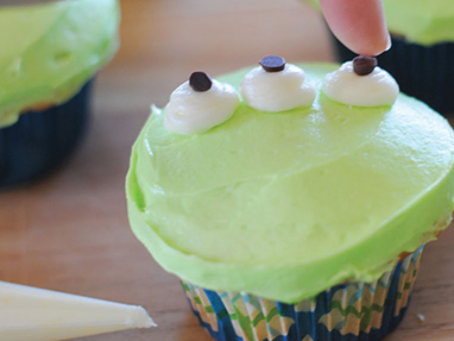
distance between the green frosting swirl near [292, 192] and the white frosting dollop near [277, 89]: 1 inch
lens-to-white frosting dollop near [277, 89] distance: 9 inches
